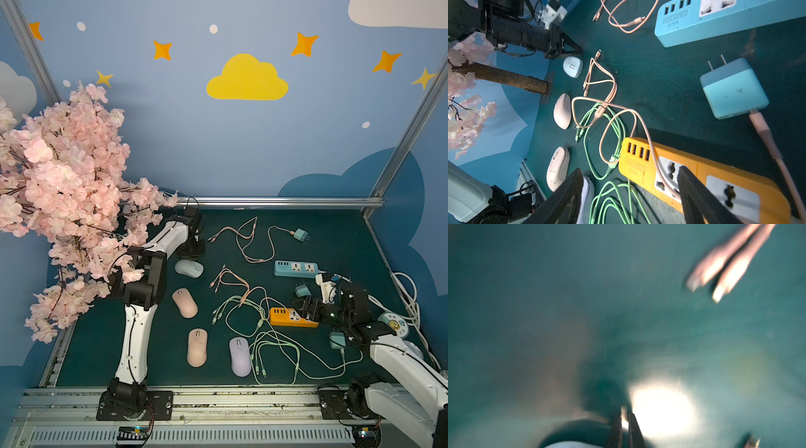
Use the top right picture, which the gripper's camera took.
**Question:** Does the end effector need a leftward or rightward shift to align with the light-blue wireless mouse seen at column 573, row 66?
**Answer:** left

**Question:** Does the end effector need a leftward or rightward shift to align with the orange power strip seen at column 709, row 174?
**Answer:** right

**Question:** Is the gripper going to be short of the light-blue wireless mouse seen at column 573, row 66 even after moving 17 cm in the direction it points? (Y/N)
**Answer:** Y

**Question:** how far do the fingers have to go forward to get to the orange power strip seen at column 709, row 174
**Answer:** 1.5 cm

